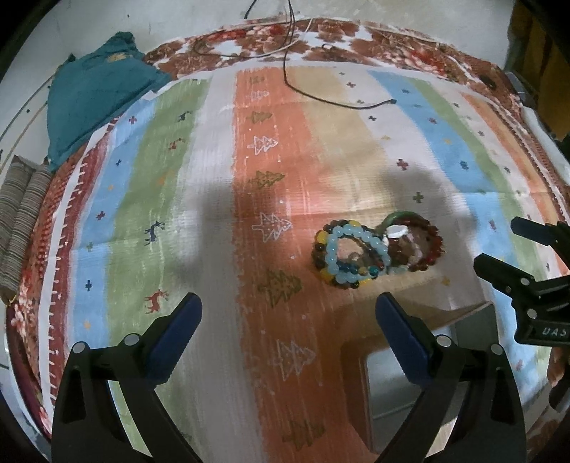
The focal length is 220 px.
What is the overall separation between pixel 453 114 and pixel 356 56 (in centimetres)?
31.1

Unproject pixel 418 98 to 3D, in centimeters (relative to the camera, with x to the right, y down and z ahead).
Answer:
(29.5, -31.1, 36.3)

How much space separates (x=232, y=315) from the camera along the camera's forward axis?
19.2 centimetres

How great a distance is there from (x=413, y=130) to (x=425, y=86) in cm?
27.5

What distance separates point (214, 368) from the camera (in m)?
0.17

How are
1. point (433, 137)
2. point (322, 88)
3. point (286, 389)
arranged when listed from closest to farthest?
point (286, 389)
point (433, 137)
point (322, 88)

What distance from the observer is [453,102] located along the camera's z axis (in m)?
0.38

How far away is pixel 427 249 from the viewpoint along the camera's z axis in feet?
0.71

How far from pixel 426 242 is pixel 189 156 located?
33.3 centimetres

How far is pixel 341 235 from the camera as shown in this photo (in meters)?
0.23

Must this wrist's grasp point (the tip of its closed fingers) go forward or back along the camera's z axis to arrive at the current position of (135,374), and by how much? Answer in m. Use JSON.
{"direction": "back", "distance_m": 0.082}

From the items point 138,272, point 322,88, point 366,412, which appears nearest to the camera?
point 366,412

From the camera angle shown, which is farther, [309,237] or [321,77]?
[321,77]

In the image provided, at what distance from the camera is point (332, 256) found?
0.688 ft

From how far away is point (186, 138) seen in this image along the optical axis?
11.76 inches

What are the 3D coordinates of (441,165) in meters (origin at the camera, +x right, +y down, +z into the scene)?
(0.242, -0.111, 0.274)

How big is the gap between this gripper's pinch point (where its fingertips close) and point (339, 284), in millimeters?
94

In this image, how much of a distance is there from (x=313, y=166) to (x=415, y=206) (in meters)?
0.14

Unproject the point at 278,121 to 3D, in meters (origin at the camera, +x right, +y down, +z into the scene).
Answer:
(-0.016, -0.176, 0.308)

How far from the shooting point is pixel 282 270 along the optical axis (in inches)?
8.40

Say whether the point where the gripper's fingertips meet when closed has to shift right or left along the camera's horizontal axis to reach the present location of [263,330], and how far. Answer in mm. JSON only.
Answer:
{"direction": "left", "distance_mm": 23}

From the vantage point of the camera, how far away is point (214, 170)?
26.6 cm

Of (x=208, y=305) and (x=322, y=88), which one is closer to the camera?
(x=208, y=305)

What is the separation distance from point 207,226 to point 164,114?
11.83 inches

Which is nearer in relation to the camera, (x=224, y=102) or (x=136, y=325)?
(x=136, y=325)

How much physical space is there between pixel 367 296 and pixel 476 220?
0.691ft

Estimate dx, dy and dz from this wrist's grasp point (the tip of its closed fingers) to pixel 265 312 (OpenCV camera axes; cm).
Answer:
(-2.2, 3.6, 6.3)
